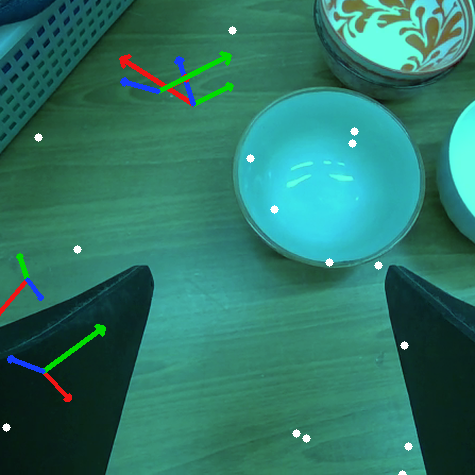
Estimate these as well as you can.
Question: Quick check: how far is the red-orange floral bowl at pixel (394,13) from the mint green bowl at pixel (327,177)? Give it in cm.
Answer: 15.3 centimetres

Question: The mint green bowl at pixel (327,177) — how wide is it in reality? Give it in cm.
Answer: 11.8 centimetres

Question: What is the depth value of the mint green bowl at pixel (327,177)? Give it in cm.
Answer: 29.7 centimetres

